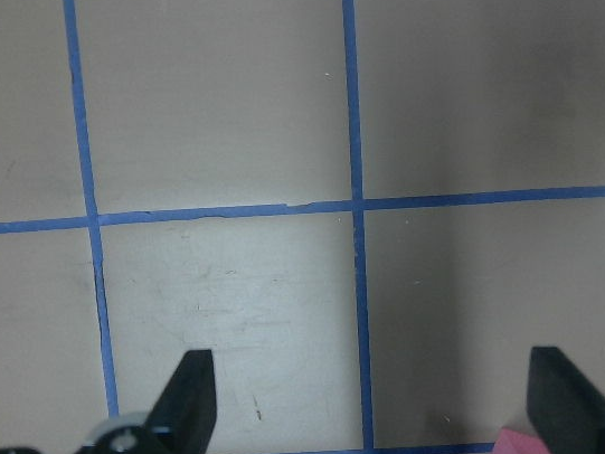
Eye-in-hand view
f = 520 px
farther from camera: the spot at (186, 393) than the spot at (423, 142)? No.
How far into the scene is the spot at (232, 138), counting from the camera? I'd say 0.463 metres.
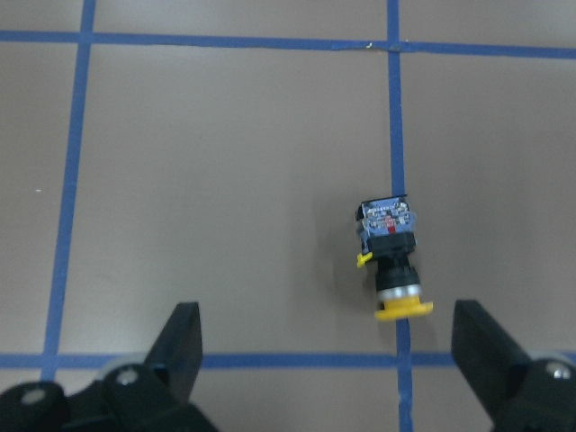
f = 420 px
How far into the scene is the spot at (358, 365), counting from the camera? I'd say 0.290 metres.
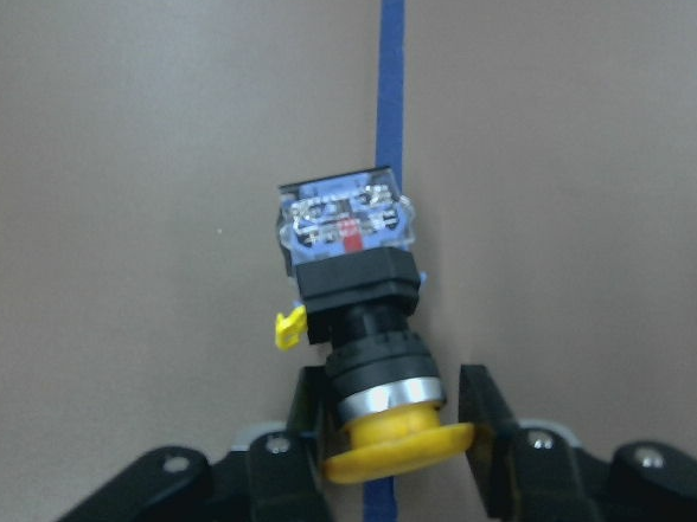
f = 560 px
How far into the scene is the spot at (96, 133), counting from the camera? I'd say 0.192 metres.
